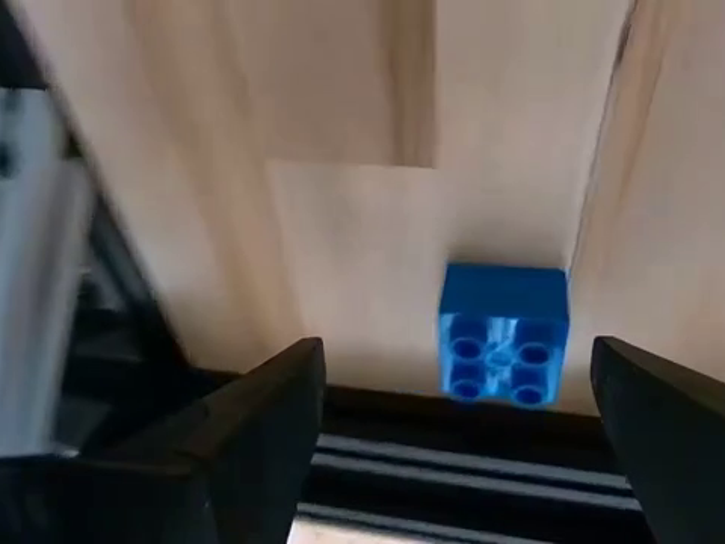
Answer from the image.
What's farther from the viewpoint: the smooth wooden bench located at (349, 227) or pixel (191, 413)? The smooth wooden bench located at (349, 227) lies farther out.
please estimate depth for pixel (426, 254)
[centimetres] Pixel (426, 254) sits about 13.0 centimetres away.
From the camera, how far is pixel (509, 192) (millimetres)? 112 millimetres from the camera.
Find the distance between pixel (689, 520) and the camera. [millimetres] It's roughly 69 millimetres from the lens.
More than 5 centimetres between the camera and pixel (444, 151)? yes
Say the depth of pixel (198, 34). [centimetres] 10.9 centimetres.
